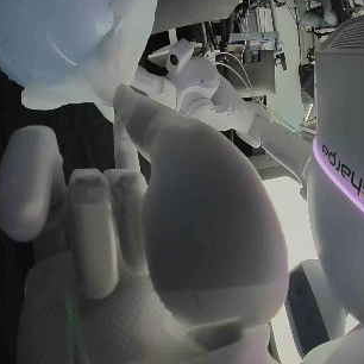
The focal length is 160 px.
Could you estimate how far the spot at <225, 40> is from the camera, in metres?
Looks like 0.648 metres.
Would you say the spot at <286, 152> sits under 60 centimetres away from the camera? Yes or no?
Yes.
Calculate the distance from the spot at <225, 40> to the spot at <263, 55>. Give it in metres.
About 0.786 metres, straight-line.
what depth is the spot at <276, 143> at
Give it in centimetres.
Estimated at 47.3 centimetres.
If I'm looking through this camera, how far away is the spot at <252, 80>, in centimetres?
Its depth is about 124.4 centimetres.
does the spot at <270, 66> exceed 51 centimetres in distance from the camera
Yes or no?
Yes.
